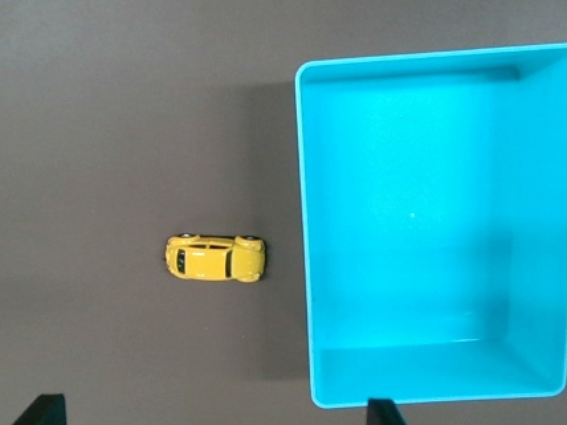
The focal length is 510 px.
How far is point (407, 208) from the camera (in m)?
0.545
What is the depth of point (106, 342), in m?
0.591
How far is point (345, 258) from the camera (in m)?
0.560
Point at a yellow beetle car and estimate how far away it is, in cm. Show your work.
Location: (213, 260)
Edge pixels: (164, 257), (265, 260)
Span in the image = sqrt((265 - 164)^2 + (260 - 257)^2) = 101 px
Real span: about 10.7 cm
Depth = focal length * real span / span in the image = 510 * 10.7 / 101 = 54.0 cm
